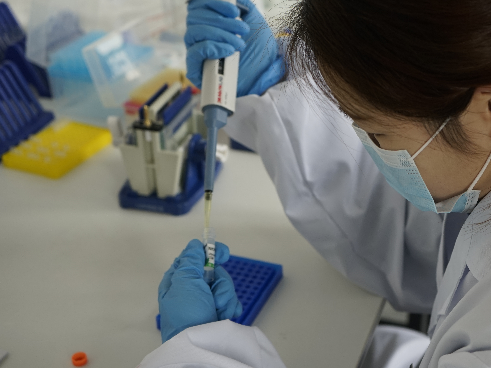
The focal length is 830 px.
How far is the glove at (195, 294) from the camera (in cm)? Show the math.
Edge pixels: (223, 243), (162, 341)
True size ≈ 10.7 cm
Size in pixels = √((223 − 162)² + (341 − 243)²) = 115 px
Depth = focal length × true size / size in pixels = 830 × 10.7 / 115 = 77.2 cm
